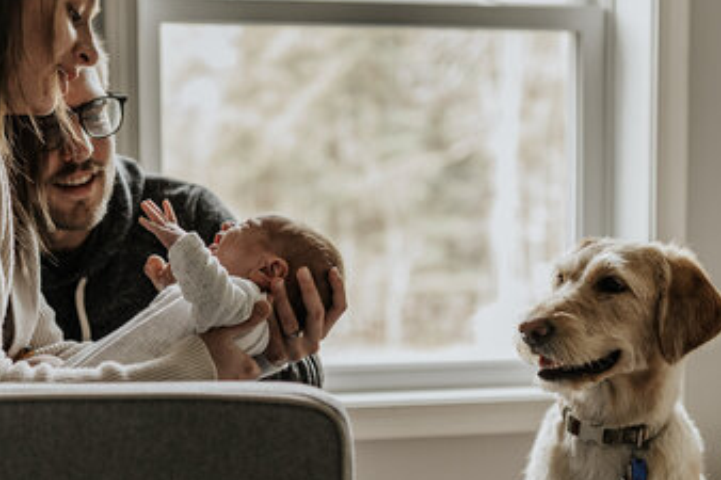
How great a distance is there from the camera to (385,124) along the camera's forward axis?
2570 millimetres

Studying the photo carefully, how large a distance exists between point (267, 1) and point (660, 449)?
1.16 meters

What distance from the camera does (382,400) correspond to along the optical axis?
2384mm

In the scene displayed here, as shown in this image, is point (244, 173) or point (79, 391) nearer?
point (79, 391)

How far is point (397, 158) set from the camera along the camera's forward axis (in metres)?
2.59

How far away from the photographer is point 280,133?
250 centimetres

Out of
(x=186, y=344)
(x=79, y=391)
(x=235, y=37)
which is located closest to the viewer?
(x=79, y=391)

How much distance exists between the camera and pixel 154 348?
4.56 feet

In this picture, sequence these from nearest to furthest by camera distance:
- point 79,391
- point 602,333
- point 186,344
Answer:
point 79,391 → point 186,344 → point 602,333

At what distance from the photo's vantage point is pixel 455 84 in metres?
2.62

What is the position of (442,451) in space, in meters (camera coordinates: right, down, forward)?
(0.15, 0.40, 2.45)

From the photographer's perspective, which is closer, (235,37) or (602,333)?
(602,333)

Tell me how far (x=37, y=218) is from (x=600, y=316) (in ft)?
2.48

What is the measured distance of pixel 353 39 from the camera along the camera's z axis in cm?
254

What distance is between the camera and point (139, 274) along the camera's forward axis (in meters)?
1.94

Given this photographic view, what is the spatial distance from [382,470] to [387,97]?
72 cm

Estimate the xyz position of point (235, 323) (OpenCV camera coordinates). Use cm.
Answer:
(-14, 9, 140)

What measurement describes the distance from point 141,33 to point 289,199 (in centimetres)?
43

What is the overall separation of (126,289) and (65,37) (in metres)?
0.61

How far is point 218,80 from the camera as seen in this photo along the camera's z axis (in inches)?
96.6

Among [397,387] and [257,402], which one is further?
[397,387]

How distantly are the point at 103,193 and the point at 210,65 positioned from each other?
63 cm

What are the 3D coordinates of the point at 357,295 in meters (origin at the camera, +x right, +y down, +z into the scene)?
(-0.01, 0.11, 2.57)
